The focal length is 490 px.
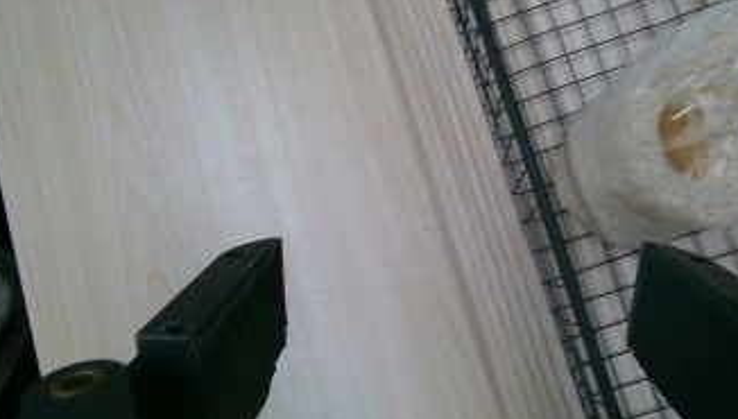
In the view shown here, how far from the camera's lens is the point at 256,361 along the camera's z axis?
8.5cm

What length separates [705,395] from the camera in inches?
2.80

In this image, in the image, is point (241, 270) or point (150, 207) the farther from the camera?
point (150, 207)

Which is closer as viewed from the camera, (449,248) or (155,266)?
(449,248)

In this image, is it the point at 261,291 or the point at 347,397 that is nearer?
the point at 261,291

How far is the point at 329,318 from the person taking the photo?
0.22 m

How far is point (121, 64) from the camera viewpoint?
263mm

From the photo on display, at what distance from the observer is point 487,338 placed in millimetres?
209

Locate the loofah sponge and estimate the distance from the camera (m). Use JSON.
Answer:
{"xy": [716, 118], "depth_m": 0.129}

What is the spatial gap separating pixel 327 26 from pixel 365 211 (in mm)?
93

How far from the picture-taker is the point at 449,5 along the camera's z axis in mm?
233

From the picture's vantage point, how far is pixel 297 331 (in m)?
0.23

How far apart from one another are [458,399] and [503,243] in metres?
0.07

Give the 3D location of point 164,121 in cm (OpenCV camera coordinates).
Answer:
(-10.0, -4.3, 25.3)

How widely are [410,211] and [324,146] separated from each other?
5.2 centimetres

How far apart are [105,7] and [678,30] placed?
0.873ft

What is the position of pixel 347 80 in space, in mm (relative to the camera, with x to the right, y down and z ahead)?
(-10, -61, 238)

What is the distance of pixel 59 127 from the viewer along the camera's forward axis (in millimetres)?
264

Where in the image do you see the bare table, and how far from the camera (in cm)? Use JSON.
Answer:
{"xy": [213, 130], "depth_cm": 24.8}
